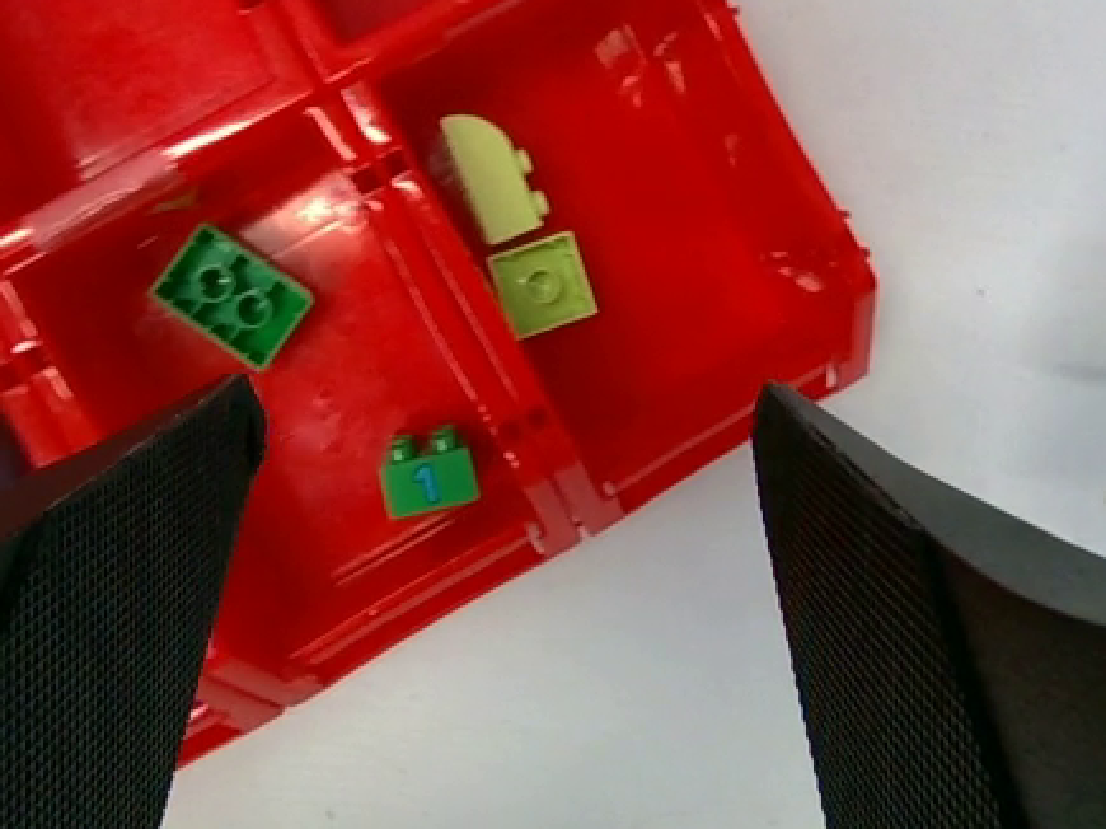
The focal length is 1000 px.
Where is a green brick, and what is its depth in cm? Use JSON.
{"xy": [219, 286], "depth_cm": 35.0}
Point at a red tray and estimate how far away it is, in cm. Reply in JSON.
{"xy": [39, 44], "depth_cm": 35.9}
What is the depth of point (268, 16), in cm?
28.9
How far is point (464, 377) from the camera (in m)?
0.302
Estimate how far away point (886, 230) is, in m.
0.393
